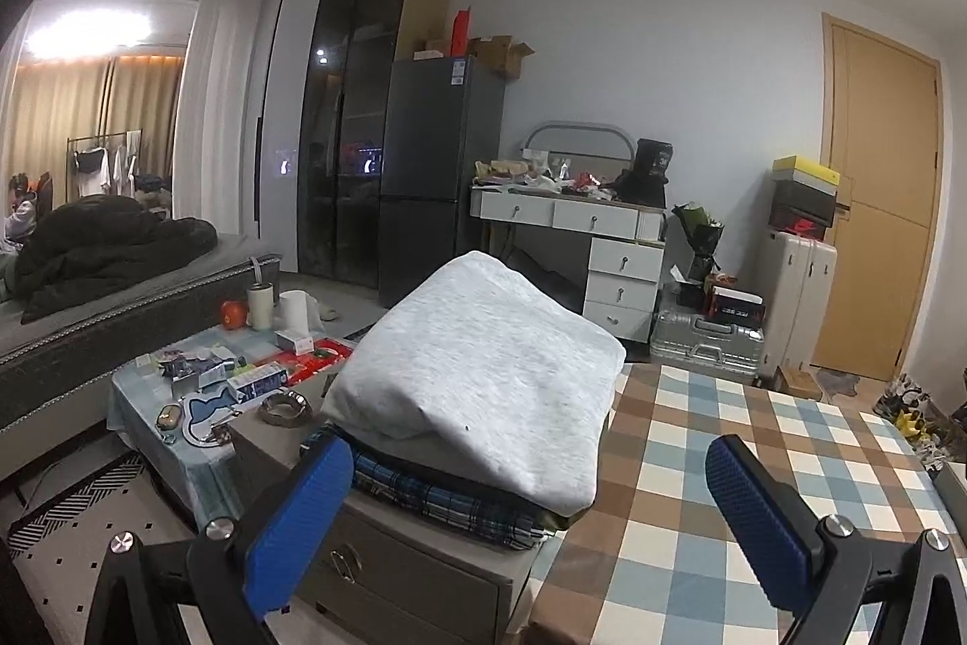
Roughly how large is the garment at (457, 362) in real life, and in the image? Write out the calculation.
True span ≈ 20.4 cm
Endpoints: (368, 332), (607, 414)
Span in the image = √((607 − 368)² + (414 − 332)²) = 253 px
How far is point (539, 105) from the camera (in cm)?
194.1
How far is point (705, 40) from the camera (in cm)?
160.0
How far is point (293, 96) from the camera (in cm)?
194.2
